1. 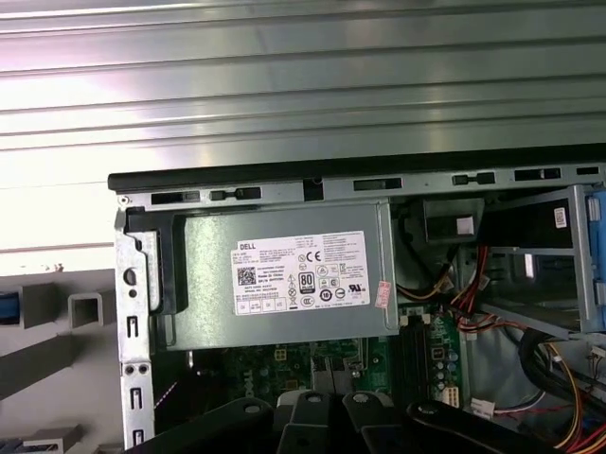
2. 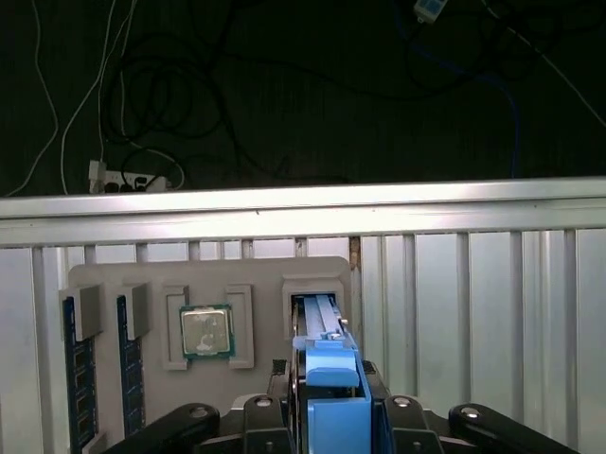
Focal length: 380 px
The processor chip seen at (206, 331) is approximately 3.6 cm in width.
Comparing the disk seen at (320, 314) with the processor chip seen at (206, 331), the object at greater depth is the processor chip.
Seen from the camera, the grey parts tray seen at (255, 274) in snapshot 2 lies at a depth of 27.3 cm.
